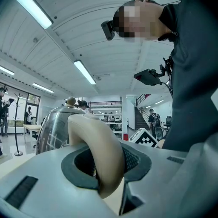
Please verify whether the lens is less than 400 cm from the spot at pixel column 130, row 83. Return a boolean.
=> True
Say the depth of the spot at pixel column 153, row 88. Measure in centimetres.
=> About 354.4 cm.
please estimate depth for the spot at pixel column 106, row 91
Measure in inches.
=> About 155.2 in.
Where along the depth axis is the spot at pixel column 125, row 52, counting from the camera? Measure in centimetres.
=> About 145.5 cm.
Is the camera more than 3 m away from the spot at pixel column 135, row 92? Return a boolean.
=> True
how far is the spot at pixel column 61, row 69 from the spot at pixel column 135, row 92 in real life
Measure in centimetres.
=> About 387.5 cm.
